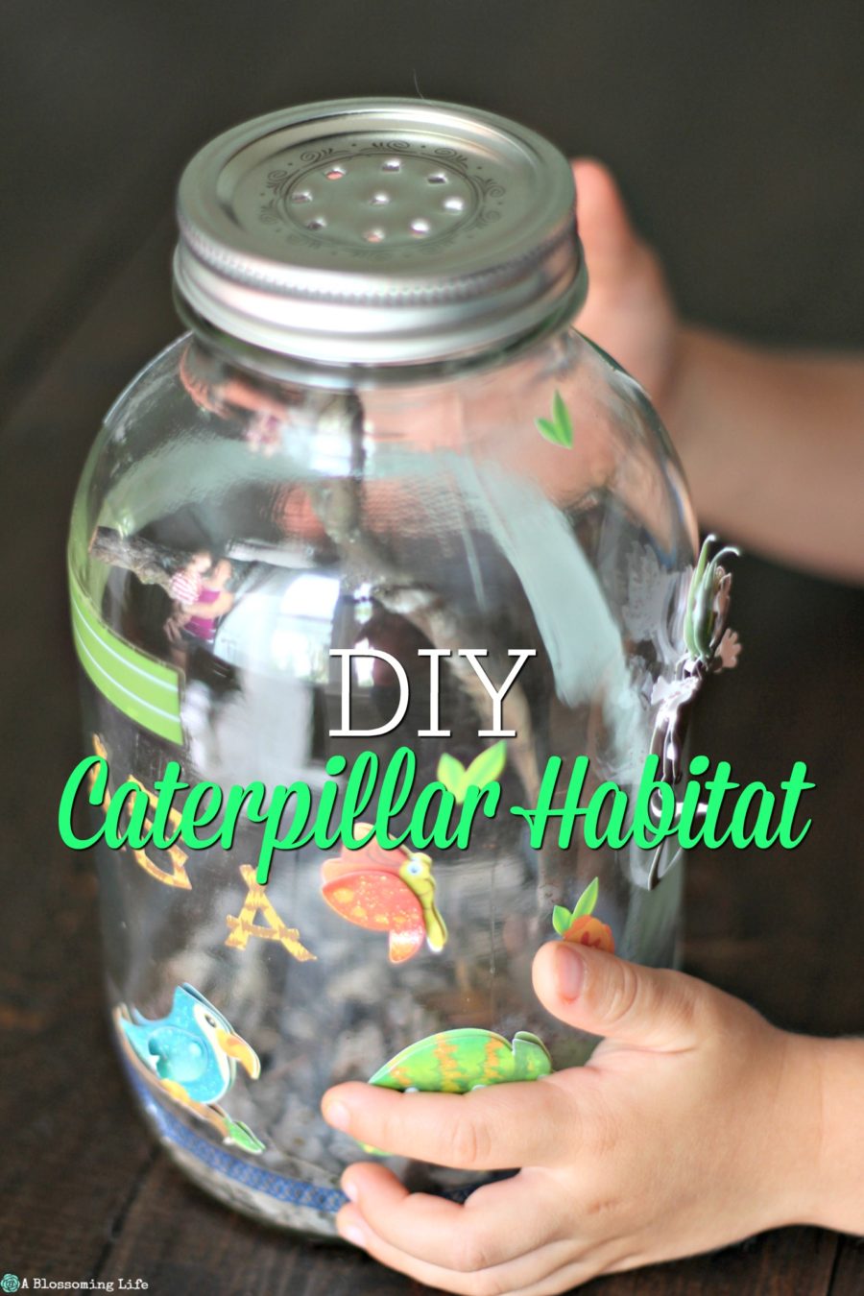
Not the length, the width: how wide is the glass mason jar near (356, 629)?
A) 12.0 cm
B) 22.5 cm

A) 12.0 cm

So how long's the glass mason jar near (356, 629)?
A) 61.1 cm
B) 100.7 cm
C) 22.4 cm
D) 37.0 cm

C) 22.4 cm

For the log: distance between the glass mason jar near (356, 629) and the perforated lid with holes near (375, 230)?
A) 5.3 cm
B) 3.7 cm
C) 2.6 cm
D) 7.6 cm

D) 7.6 cm

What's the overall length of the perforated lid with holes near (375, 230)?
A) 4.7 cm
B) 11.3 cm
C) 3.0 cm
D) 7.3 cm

D) 7.3 cm

